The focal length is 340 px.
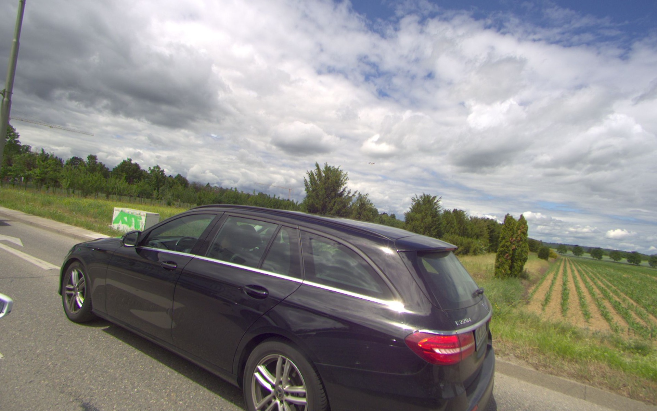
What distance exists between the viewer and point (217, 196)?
2837 inches

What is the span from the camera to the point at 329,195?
1896cm

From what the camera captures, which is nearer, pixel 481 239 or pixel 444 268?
pixel 444 268

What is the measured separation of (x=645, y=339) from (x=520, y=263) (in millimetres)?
9558

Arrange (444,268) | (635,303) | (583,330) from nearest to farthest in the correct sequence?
(444,268) → (583,330) → (635,303)

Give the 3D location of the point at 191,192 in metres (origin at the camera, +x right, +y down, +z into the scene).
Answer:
(-30.34, -4.74, 73.96)

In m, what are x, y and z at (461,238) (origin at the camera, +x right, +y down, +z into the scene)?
(13.73, 2.44, 35.36)

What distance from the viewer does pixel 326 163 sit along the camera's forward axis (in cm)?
1909

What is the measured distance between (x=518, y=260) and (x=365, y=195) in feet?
32.4

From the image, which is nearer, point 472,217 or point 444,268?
point 444,268

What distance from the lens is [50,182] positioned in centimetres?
5686

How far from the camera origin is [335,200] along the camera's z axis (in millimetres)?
18525

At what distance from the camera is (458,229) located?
39.9m

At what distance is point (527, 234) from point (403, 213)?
11.4 metres

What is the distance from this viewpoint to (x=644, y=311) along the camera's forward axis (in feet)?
52.3

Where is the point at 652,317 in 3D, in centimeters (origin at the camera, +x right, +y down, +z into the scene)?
(1557, 477, 1631)

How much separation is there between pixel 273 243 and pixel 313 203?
14.8 meters

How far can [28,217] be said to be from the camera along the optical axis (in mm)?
11757

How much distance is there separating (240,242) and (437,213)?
3159 cm

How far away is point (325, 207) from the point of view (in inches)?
732

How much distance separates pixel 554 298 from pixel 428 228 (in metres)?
13.2

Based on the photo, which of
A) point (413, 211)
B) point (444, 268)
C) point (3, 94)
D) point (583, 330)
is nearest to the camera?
point (444, 268)

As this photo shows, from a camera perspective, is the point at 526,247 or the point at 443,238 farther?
the point at 443,238
